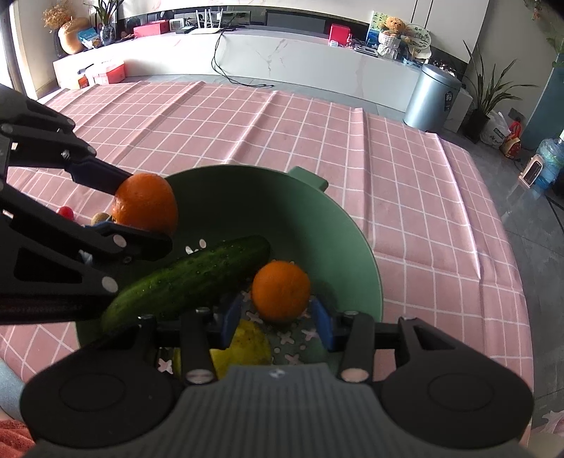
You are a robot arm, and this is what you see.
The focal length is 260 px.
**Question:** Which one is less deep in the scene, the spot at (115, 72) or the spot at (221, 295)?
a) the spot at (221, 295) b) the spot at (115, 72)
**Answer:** a) the spot at (221, 295)

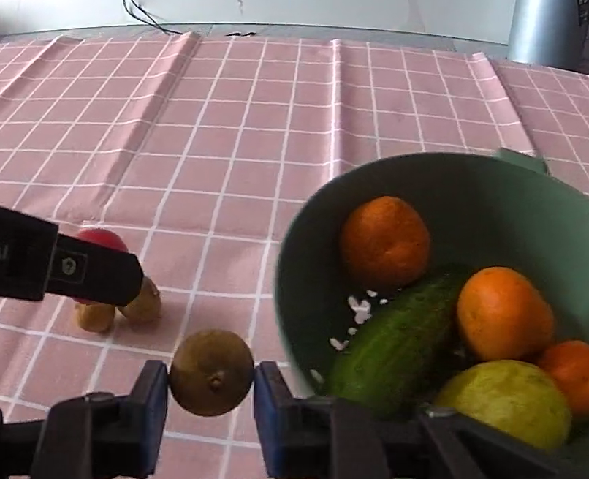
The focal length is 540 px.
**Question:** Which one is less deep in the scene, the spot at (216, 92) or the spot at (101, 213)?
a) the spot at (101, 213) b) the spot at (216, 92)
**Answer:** a) the spot at (101, 213)

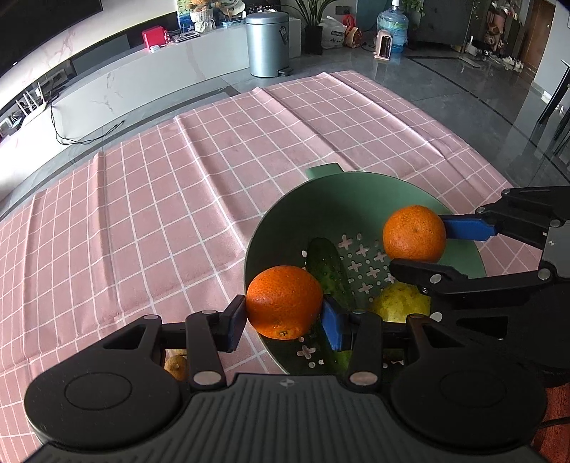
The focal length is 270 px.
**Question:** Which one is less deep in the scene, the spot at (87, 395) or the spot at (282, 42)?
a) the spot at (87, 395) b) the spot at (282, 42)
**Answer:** a) the spot at (87, 395)

